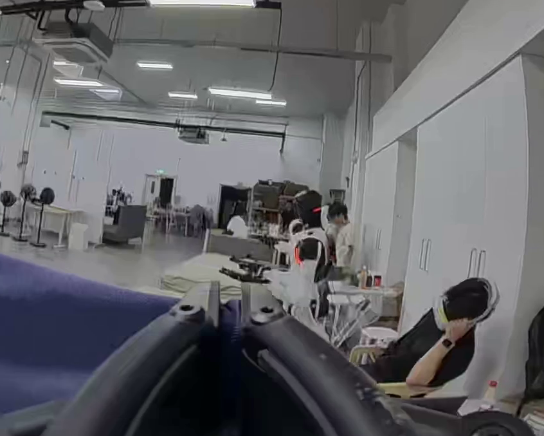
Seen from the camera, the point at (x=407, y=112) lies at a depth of 12.2 feet.
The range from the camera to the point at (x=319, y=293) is 8.1 feet.
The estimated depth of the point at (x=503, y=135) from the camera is 5.9 feet.
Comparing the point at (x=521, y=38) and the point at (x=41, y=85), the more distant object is the point at (x=41, y=85).
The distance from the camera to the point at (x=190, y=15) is 20.0 feet.
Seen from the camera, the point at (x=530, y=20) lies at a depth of 4.5 feet.
